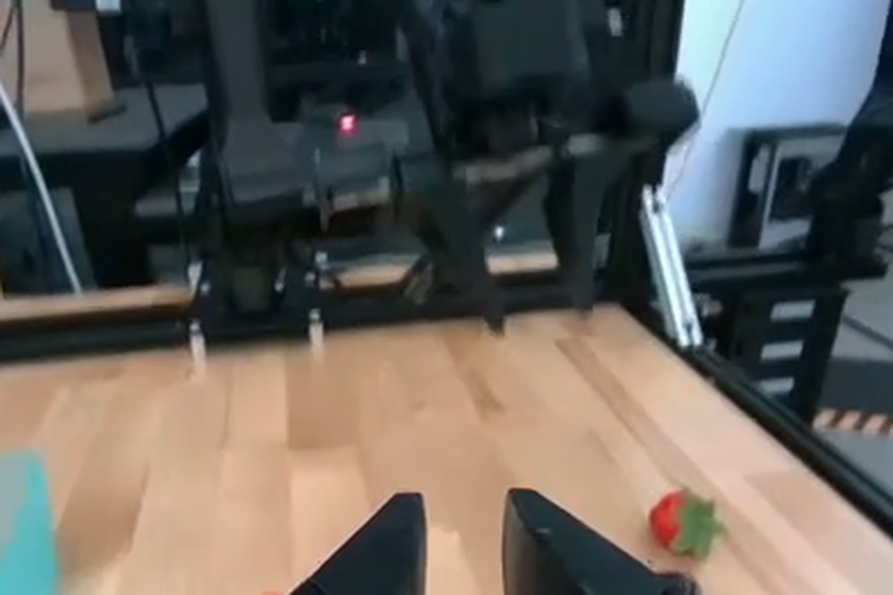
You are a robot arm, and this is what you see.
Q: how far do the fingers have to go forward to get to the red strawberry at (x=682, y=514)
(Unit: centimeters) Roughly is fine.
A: 25 centimeters
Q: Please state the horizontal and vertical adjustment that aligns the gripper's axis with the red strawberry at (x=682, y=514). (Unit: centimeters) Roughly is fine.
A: 14 centimeters to the right; 14 centimeters down
